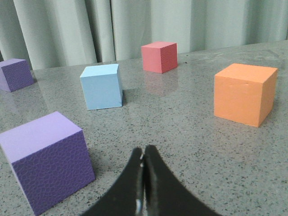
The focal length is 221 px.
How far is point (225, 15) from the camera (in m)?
0.670
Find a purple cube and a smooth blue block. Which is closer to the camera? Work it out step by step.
Purple cube: pixel (47, 158), depth ≈ 18.9 cm
Smooth blue block: pixel (102, 86), depth ≈ 36.3 cm
Depths: 18.9 < 36.3
Answer: purple cube
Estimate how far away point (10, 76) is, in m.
0.501
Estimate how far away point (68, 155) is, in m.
0.201
